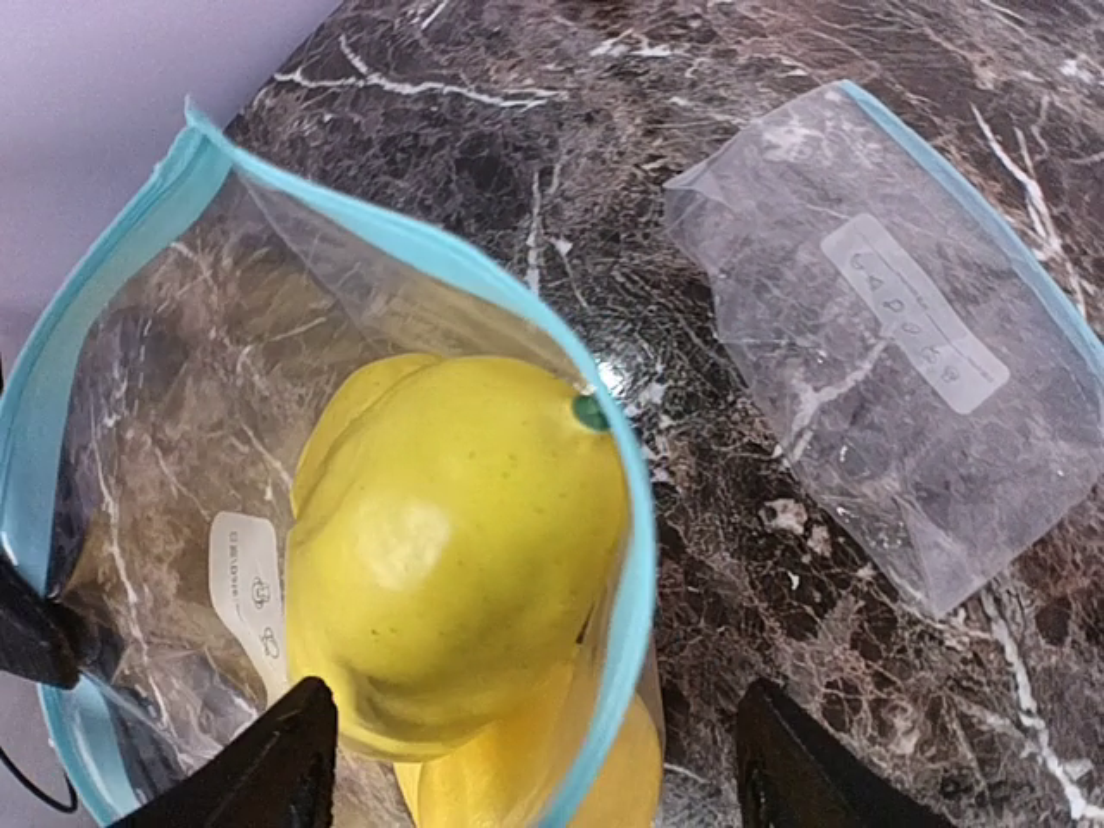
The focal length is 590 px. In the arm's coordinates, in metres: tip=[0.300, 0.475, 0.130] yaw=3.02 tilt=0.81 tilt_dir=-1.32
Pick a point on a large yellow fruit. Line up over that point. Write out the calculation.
Large yellow fruit: at (461, 508)
Spot straight below the gripper: (652, 650)
Gap right in the picture ~ -0.003 m
Gap up in the picture ~ 0.035 m
Picture right, in the arm's axes = (cos(yaw), sin(yaw)) = (cos(3.02), sin(3.02)) = (-0.993, 0.121)
Picture up, in the arm's axes = (-sin(yaw), cos(yaw)) = (-0.121, -0.993)
Move = gap right * picture right + gap up * picture up = -0.003 * (-0.993, 0.121) + 0.035 * (-0.121, -0.993) = (-0.001, -0.035) m
New position = tip + move = (0.300, 0.475) + (-0.001, -0.035) = (0.299, 0.440) m
Length of the move = sqrt((-0.001)**2 + (-0.035)**2) = 0.035 m
Already lined up (within 0.02 m)? 0.035 >= 0.02, so no
